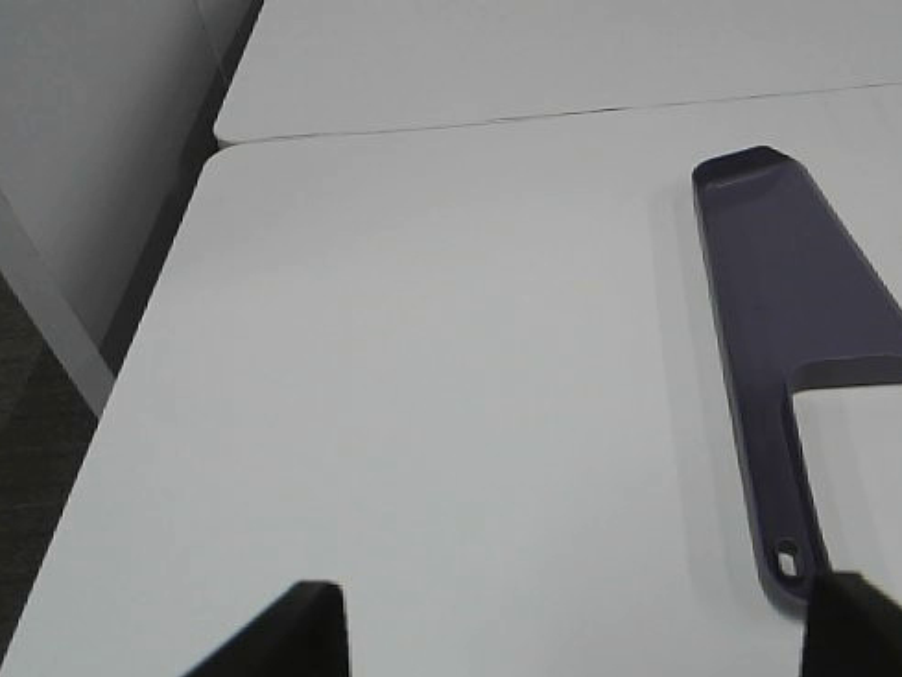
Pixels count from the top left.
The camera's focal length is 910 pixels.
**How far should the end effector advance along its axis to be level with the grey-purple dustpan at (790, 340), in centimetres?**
That'd be 37.4cm.

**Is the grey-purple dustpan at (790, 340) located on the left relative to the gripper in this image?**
no

